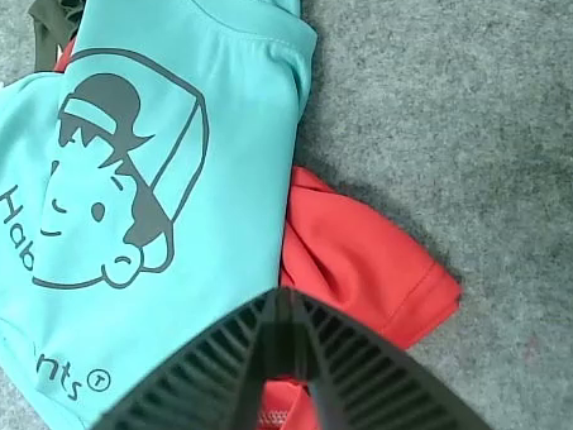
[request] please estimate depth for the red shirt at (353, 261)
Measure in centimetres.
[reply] Around 26 cm
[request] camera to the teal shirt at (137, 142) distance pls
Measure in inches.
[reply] Around 12 in
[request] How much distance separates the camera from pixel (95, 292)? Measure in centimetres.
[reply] Around 29 cm
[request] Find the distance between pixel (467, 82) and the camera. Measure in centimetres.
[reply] Around 30 cm
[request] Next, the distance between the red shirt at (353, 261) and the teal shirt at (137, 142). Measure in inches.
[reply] Around 5 in
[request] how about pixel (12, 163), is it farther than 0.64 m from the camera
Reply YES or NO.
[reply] NO
